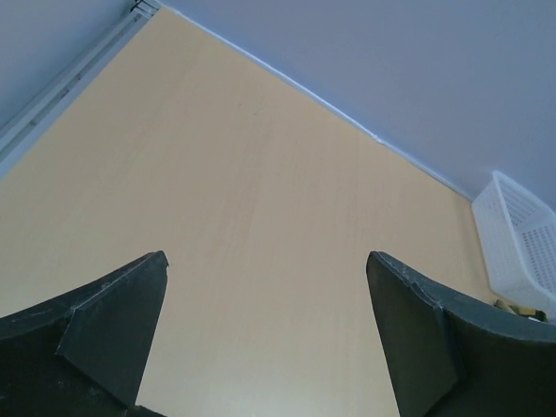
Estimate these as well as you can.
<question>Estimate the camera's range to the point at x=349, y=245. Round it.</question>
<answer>Around 65 cm</answer>
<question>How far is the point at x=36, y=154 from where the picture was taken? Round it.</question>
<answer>Around 45 cm</answer>
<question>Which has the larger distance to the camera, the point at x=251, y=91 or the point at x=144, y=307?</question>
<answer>The point at x=251, y=91</answer>
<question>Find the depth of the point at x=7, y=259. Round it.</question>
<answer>Around 38 cm</answer>
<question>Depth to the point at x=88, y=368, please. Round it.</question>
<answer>Around 9 cm</answer>
